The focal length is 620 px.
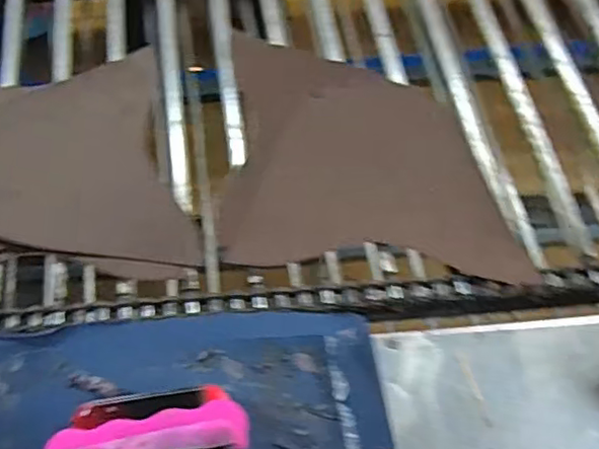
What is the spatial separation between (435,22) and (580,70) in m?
0.148

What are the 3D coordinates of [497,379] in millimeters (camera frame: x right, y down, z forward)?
(143, 119, 506)

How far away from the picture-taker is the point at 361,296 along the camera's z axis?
0.544 metres

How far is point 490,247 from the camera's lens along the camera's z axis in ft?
1.938

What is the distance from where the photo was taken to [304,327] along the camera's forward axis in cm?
50.0

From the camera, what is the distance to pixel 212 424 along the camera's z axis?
13.00 inches

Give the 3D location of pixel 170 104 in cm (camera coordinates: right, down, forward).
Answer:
(-13.4, -12.0, 62.8)

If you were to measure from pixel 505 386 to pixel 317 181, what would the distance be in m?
0.234

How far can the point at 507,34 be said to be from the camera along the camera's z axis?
737mm

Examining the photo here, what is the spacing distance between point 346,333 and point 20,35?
48.2 centimetres

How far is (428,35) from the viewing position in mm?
710

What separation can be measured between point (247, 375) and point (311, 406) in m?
0.052

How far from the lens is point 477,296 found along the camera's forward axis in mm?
567

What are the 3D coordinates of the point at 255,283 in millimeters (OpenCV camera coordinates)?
(-41, 52, 535)

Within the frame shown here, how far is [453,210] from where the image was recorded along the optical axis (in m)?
0.607

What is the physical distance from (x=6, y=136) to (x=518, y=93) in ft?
1.666

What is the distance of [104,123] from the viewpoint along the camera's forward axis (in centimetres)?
61.1
